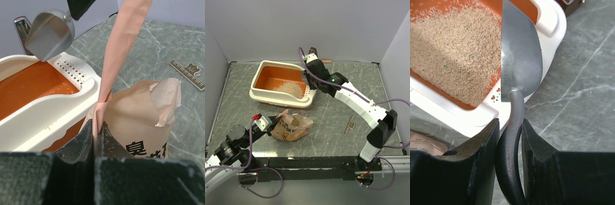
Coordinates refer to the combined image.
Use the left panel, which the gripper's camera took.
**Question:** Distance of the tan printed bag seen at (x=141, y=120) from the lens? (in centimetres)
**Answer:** about 16.5 centimetres

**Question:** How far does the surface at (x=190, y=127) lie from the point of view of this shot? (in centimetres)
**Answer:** about 39.6 centimetres

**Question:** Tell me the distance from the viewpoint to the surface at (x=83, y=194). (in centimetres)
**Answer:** about 6.6 centimetres

